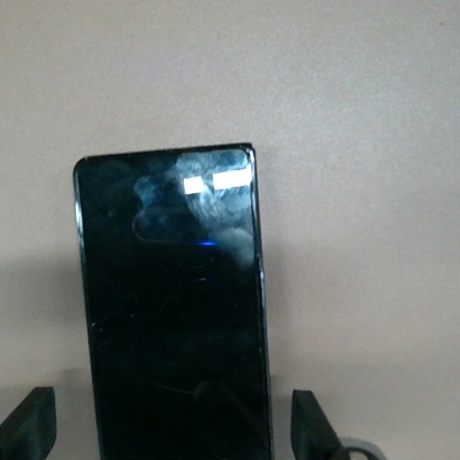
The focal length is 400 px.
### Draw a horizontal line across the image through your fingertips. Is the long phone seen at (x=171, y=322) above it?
yes

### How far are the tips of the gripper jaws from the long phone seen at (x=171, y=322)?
34 millimetres

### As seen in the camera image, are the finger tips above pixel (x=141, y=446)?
yes

